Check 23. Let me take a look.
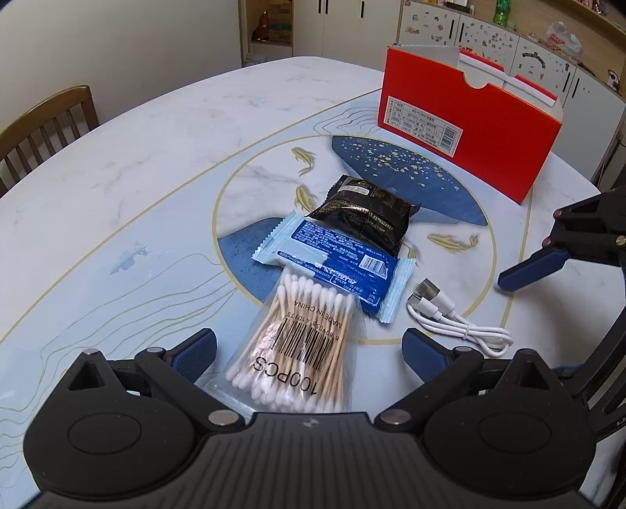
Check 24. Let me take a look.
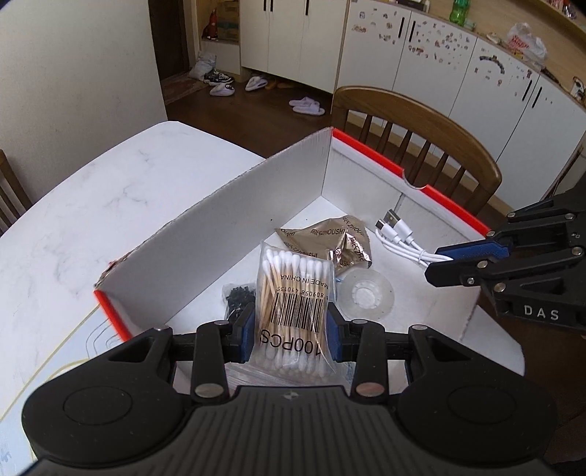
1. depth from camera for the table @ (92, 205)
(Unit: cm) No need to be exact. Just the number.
33
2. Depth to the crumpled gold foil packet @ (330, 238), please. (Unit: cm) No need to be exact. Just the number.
28
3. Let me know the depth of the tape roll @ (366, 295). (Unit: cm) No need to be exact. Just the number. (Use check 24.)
28
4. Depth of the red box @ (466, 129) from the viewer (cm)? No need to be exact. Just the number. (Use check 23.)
25
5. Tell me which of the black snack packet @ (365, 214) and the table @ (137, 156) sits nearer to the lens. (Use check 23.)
black snack packet
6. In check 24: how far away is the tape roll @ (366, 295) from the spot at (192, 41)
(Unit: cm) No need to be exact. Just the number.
296
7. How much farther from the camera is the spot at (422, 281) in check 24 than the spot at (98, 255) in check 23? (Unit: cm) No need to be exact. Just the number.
9
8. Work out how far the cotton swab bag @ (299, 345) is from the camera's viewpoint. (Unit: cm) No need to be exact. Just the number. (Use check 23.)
15
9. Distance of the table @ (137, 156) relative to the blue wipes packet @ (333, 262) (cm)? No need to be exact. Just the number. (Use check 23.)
27
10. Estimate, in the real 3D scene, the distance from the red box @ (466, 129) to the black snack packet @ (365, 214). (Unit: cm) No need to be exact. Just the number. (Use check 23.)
18
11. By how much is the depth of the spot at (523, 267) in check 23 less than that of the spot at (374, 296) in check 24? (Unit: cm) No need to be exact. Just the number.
12
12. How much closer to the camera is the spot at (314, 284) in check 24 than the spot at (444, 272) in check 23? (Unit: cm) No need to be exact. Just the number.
4
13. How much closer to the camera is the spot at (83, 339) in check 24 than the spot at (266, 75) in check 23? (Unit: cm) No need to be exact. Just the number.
25
